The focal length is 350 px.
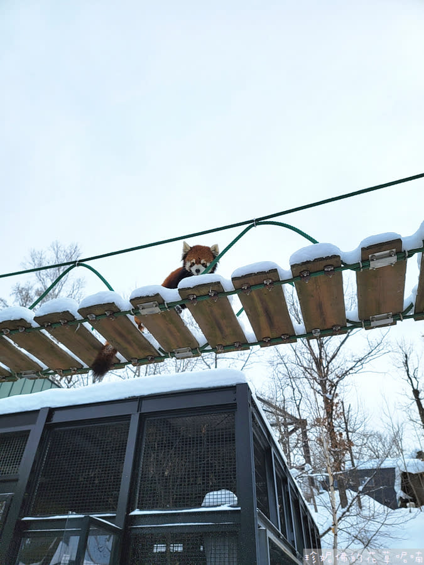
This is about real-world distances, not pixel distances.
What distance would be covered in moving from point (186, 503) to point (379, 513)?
13043 mm

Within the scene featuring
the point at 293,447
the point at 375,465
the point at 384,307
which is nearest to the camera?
the point at 384,307

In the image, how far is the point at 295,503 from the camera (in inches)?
251

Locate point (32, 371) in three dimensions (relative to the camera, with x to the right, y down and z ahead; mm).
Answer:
(-1775, 878, 3494)

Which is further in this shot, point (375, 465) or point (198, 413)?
point (375, 465)

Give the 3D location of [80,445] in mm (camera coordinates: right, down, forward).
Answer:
(-1303, 1611, 3494)

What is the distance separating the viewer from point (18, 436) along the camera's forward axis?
3.64 metres

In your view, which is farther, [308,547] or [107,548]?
[308,547]

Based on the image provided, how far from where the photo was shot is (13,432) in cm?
364

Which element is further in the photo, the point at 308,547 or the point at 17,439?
the point at 308,547

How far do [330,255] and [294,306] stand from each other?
13658mm

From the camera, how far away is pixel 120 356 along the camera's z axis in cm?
325

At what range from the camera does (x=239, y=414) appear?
3.11 m

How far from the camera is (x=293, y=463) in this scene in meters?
13.2

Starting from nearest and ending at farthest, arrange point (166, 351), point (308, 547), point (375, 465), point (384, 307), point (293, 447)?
point (384, 307)
point (166, 351)
point (308, 547)
point (293, 447)
point (375, 465)

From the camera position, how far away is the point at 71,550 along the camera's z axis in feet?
7.64

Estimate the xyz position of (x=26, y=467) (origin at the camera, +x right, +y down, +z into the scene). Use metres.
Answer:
(-1.76, 1.75, 3.34)

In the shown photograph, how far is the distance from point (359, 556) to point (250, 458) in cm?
1094

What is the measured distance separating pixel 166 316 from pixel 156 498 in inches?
64.5

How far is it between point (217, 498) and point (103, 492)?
3.54ft

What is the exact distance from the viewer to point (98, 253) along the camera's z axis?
3.42 meters

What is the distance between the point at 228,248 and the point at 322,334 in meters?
1.00

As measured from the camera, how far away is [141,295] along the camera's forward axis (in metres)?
2.43
